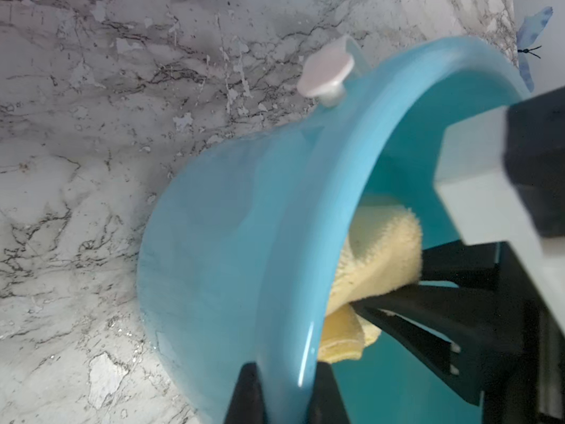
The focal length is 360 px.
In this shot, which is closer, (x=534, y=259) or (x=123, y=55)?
(x=534, y=259)

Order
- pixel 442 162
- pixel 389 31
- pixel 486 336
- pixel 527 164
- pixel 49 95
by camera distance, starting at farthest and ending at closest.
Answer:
1. pixel 389 31
2. pixel 49 95
3. pixel 486 336
4. pixel 442 162
5. pixel 527 164

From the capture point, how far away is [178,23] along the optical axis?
246 mm

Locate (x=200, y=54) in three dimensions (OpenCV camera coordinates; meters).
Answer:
(-0.062, -0.111, 0.258)

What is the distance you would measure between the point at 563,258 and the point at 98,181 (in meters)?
0.23

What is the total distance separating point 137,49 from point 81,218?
0.11 metres

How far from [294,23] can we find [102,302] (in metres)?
0.26

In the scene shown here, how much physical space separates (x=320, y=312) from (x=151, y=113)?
207mm

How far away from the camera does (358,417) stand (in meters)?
0.21

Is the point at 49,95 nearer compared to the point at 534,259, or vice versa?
the point at 534,259

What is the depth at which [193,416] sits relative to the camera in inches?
10.64

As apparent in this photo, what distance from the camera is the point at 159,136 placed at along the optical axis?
0.24 metres

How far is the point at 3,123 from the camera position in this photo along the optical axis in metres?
0.19

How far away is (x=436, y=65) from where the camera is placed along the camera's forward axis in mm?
100

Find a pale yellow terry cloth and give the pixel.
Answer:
(382, 245)

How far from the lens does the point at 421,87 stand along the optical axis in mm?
95

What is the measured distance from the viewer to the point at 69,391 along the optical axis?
22.1 centimetres

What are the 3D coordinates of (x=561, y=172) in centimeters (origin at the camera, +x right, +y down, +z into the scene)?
(6.7, -0.9, 8.6)
